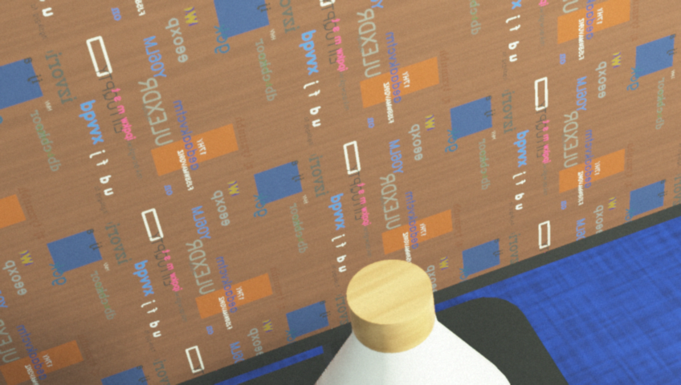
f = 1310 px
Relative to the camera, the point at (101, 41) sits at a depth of 525 mm.
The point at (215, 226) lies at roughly 610 mm from the camera.
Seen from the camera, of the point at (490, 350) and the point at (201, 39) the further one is the point at (490, 350).
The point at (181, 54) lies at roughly 542 mm from the camera.
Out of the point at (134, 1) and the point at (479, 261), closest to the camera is the point at (134, 1).
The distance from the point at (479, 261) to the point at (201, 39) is 222 mm.
